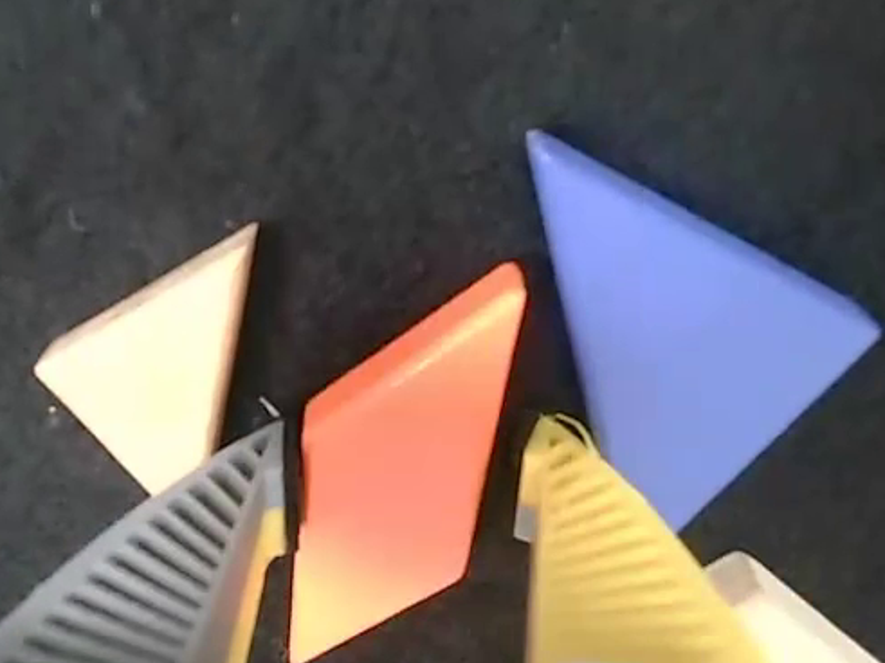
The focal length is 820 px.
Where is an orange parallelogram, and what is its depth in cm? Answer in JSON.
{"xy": [402, 460], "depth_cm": 10.7}
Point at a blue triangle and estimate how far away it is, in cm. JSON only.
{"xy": [671, 343], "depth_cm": 9.6}
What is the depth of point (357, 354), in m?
0.107
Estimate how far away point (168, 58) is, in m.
0.089
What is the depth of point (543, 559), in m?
0.093
